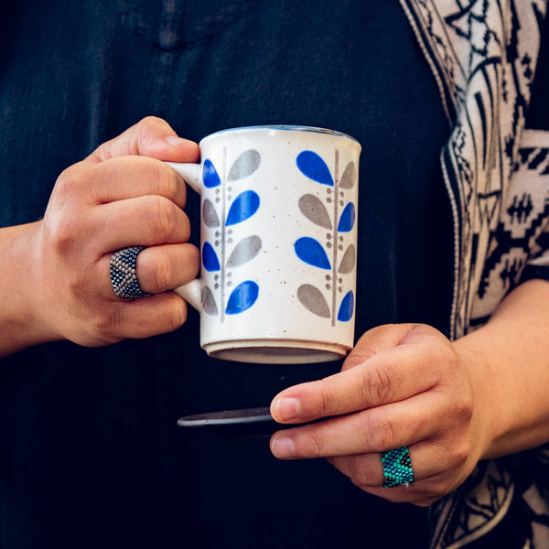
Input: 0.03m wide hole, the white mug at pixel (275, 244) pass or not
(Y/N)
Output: N
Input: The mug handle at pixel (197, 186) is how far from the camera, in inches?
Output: 18.6
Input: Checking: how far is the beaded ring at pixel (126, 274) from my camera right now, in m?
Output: 0.444
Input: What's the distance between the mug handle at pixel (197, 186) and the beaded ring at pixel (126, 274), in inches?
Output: 2.4
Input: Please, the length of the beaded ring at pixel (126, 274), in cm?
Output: 2.4
